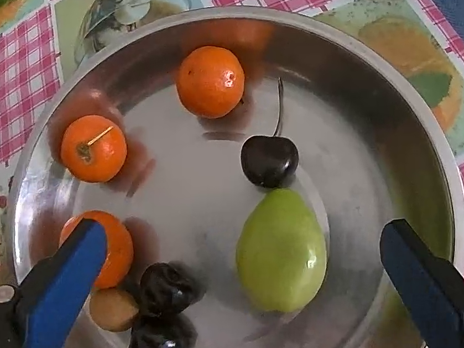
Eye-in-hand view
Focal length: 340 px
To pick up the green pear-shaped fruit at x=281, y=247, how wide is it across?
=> about 3.8 cm
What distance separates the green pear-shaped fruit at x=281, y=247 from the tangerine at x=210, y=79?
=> about 8.5 cm
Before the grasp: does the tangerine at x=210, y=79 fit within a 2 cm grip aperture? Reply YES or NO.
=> NO
